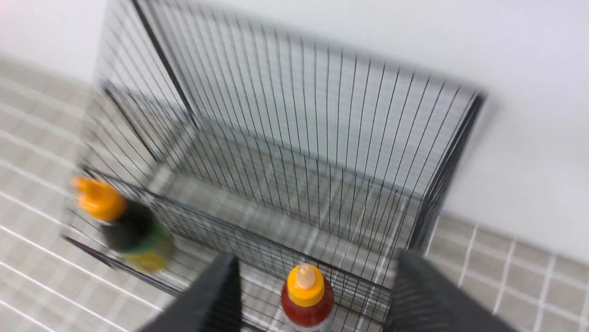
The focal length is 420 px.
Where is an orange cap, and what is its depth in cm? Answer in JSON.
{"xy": [101, 199], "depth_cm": 41.3}
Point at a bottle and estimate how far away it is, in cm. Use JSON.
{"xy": [307, 289], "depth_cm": 36.0}
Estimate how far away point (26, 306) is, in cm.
57.1
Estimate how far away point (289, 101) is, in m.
0.52
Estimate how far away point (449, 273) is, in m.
0.55
